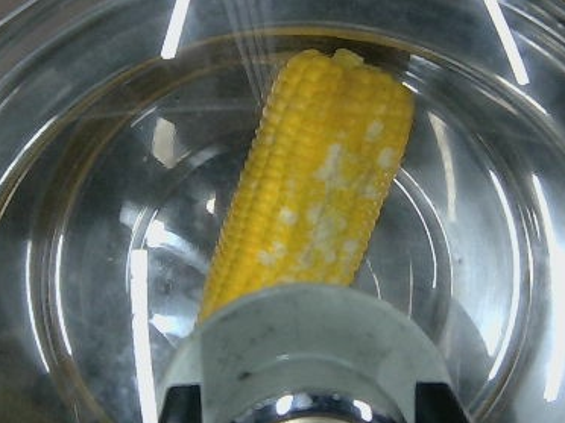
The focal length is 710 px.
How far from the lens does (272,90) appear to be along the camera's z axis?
0.812 feet

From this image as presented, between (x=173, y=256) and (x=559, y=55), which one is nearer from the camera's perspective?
(x=559, y=55)

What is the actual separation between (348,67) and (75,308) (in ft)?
0.475

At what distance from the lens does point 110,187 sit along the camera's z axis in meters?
0.274

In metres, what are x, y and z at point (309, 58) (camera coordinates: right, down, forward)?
(0.009, -0.051, 0.233)

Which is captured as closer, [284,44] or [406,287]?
[284,44]

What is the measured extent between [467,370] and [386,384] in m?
0.147

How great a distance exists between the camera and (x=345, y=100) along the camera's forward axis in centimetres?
23.1

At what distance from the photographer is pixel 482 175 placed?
0.891 feet

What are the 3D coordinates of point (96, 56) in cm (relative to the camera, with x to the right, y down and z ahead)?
(-5.2, -4.3, 19.2)

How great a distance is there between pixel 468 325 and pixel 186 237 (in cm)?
12.0

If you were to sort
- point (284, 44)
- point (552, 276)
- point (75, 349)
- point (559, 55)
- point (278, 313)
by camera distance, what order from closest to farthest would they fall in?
point (278, 313), point (559, 55), point (284, 44), point (552, 276), point (75, 349)

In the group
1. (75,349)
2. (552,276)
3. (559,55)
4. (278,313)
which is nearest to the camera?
(278,313)

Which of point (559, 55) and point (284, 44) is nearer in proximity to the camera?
point (559, 55)

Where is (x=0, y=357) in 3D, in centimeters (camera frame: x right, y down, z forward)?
(-9.3, 4.8, 23.3)

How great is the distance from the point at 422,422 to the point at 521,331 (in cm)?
14.3

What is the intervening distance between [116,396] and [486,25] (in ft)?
0.671

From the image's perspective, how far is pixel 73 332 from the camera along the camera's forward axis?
28.3cm

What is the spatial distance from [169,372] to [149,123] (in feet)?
0.403

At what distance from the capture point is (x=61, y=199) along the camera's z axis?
0.850ft

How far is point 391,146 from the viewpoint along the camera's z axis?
0.777 ft

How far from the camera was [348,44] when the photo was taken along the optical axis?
210mm

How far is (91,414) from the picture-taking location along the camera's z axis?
0.929 ft
